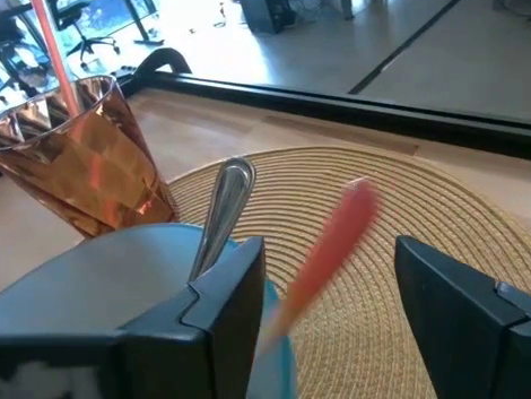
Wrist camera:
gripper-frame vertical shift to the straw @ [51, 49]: 6.1 centimetres up.
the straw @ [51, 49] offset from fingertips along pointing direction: 17.6 centimetres.
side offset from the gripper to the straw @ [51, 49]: 18.7 centimetres to the left.
